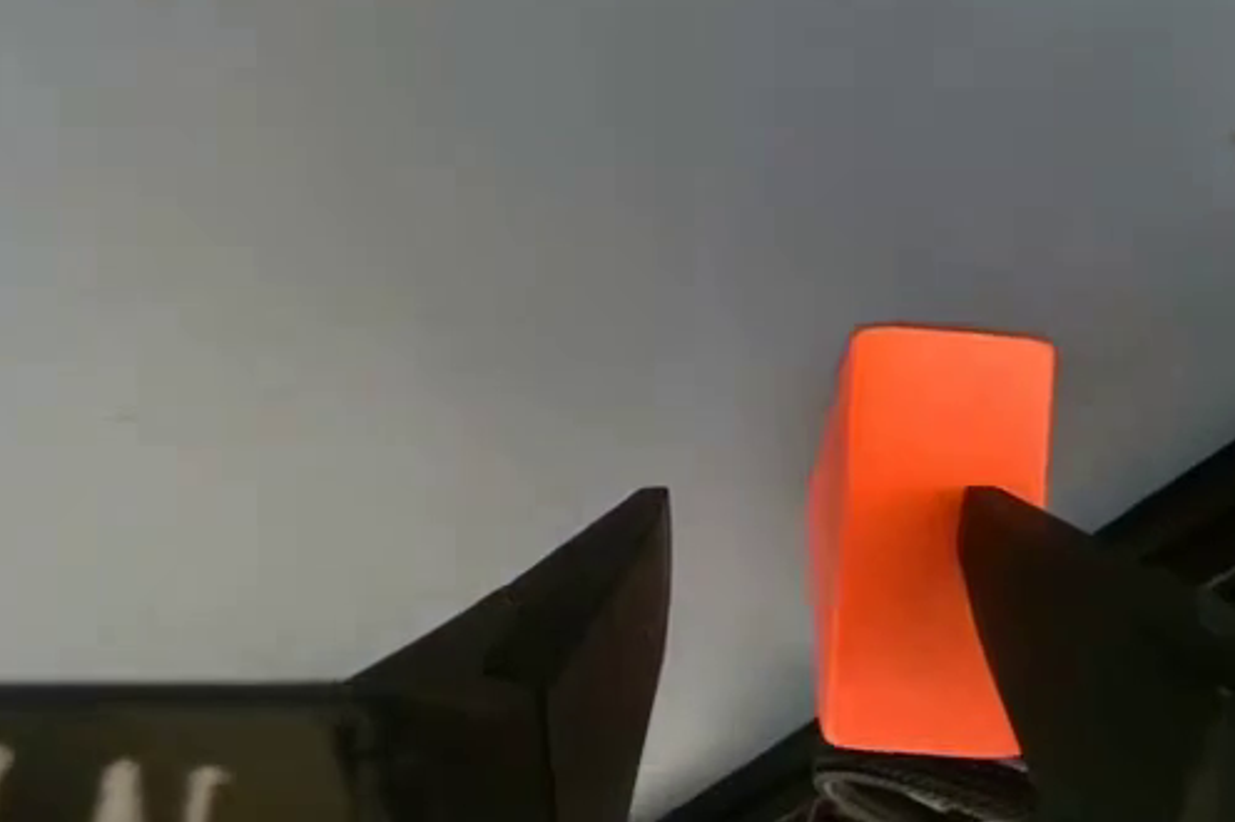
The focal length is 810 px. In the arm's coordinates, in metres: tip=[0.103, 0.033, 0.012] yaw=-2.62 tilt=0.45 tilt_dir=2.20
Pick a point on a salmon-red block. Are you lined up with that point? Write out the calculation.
Salmon-red block: at (929, 526)
Going straight down, the gripper lands at: (811, 489)
Offset right in the image ≈ 0.015 m
Offset up in the image ≈ 0.000 m
Image right, in the arm's axes = (cos(yaw), sin(yaw)) = (cos(-2.62), sin(-2.62)) = (-0.867, -0.498)
Image up, in the arm's axes = (-sin(yaw), cos(yaw)) = (0.498, -0.867)
Move = offset right · image right + offset up · image up = 0.015 · (-0.867, -0.498) + 0.000 · (0.498, -0.867) = (-0.013, -0.007) m
New position = tip + move = (0.103, 0.033) + (-0.013, -0.007) = (0.090, 0.026) m
Distance to move = √((-0.013)² + (-0.007)²) = 0.015 m
Lined up (within 0.02 m)? 0.015 < 0.02, so yes
